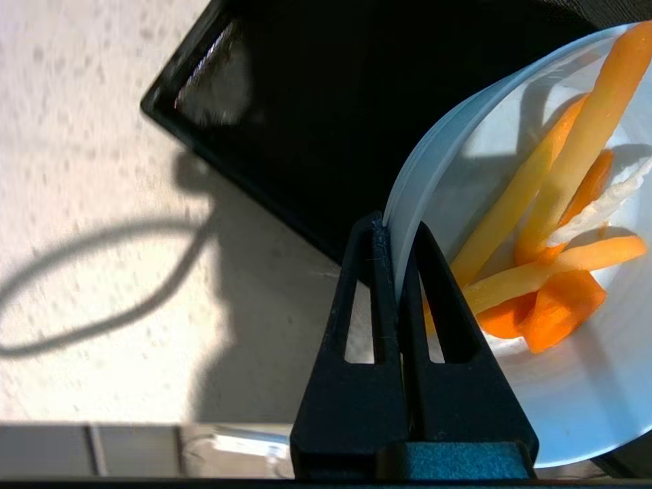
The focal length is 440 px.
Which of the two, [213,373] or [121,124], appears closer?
[121,124]

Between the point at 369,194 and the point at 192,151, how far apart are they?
7.6 cm

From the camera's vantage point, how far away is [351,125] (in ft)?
0.61

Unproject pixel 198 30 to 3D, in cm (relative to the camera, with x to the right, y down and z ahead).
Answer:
(-4.8, -8.0, 16.9)

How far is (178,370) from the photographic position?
23.2 centimetres

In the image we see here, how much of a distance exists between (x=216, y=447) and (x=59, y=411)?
3.795ft

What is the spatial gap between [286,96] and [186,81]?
0.131ft

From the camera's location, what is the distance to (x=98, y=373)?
0.23 meters

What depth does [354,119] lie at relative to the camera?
18.5 cm

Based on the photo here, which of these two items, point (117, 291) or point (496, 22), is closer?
point (496, 22)

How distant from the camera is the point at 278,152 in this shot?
0.622ft

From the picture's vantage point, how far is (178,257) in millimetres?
211

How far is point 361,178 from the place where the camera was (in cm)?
19.4

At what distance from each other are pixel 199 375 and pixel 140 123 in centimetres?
12.7

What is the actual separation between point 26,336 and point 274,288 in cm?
12.4

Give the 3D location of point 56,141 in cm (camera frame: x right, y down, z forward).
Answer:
(-11.4, -4.3, 19.3)

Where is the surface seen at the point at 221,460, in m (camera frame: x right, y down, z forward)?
(-0.302, 0.625, 1.288)

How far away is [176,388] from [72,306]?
0.07 meters

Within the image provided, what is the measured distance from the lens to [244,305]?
220 mm

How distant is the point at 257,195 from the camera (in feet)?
0.63
